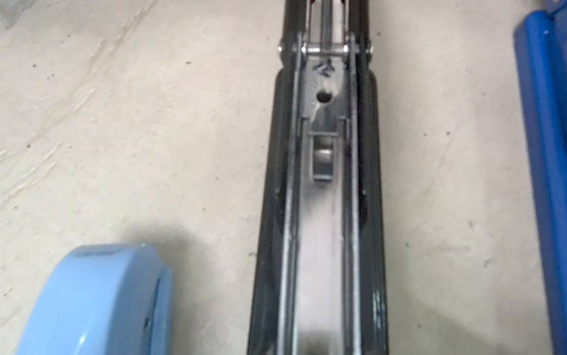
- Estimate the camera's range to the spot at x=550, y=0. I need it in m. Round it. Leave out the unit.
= 0.12
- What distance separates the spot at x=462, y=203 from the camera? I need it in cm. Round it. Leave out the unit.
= 13
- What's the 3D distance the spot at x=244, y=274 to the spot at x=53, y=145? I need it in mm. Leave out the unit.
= 81
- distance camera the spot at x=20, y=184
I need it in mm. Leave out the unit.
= 153
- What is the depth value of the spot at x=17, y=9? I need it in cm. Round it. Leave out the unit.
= 18
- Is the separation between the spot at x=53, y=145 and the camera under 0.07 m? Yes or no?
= no
